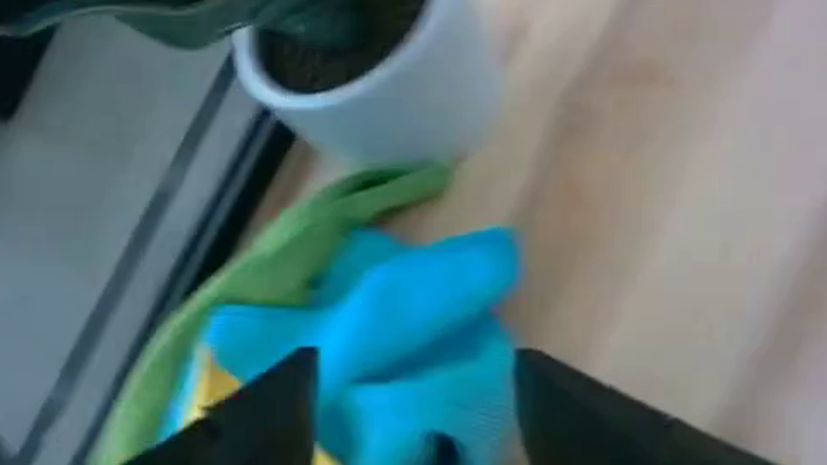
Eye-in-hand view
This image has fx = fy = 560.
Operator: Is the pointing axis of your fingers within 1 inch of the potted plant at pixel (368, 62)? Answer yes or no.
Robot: No
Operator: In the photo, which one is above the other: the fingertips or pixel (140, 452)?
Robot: The fingertips
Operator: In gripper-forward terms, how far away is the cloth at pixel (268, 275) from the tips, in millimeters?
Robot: 133 millimeters
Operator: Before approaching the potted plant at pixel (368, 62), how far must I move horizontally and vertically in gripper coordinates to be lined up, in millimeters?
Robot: Left 10 millimeters and up 59 millimeters
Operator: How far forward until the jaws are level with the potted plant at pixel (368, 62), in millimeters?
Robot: 122 millimeters
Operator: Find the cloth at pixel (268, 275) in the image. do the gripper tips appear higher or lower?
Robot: Lower
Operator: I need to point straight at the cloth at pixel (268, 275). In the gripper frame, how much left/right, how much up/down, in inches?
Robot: Left 2.1 inches and down 1.1 inches
